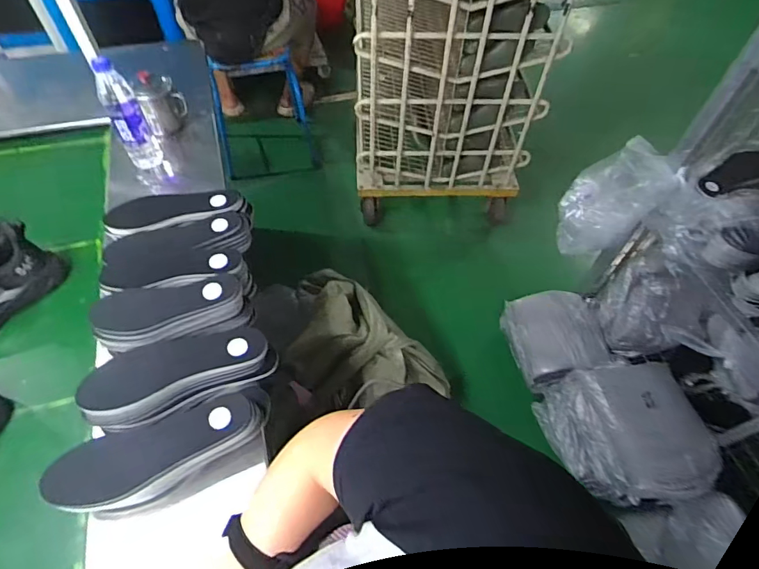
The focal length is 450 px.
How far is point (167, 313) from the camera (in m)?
0.674
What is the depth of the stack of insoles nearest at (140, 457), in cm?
61.8
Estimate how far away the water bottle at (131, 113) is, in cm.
89.5
